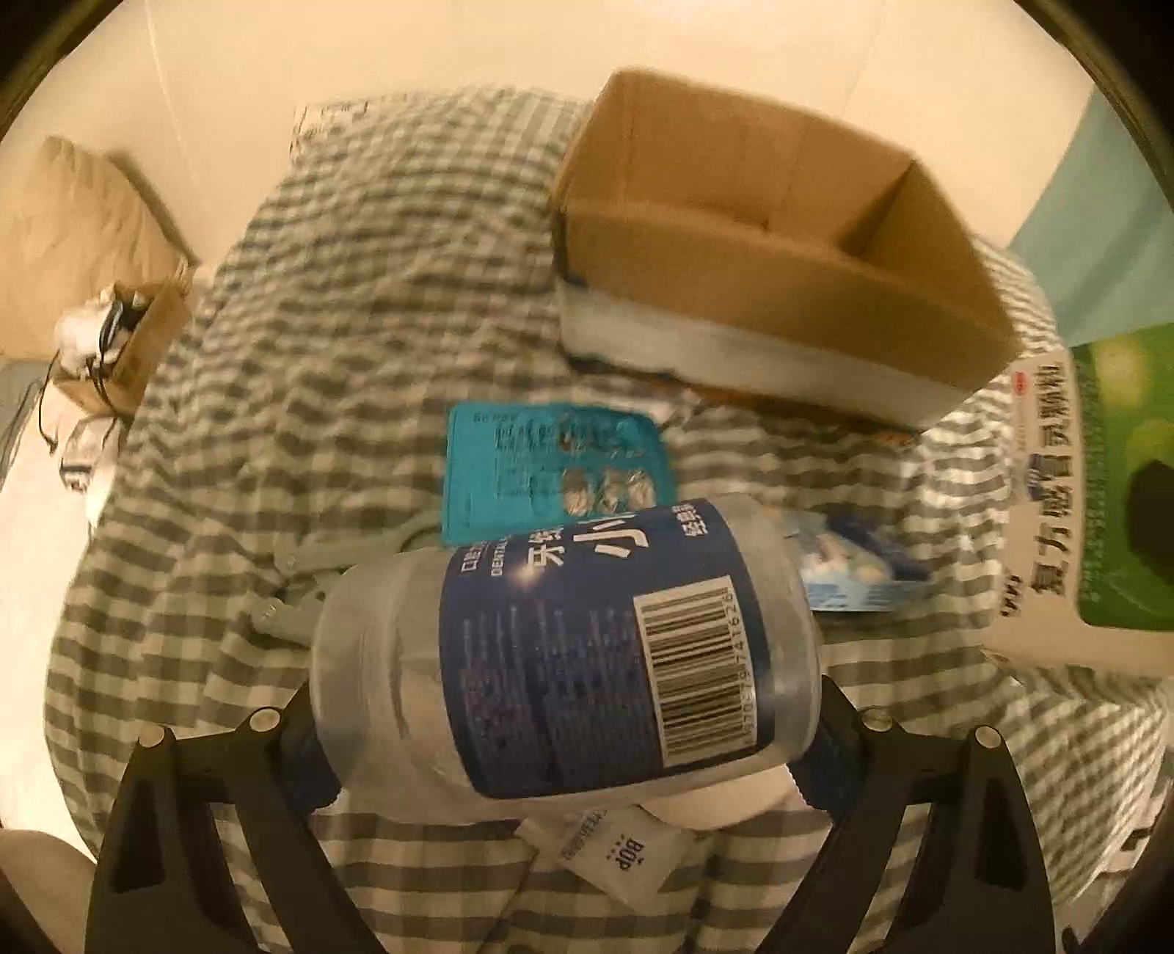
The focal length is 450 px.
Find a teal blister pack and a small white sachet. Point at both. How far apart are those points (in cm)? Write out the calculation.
Teal blister pack: pixel (551, 470), depth ≈ 18.4 cm
Small white sachet: pixel (610, 859), depth ≈ 10.4 cm
Difference across the image ≈ 12.1 cm
Depth difference = 18.4 - 10.4 = 8.0 cm
Total distance = √(difference across the image² + depth difference²) = √(12.1² + 8.0²) = 14.5 cm
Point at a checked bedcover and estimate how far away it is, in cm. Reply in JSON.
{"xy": [331, 353], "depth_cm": 20.5}
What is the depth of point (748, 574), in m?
0.07
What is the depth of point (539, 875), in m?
0.10
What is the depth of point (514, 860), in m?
0.11
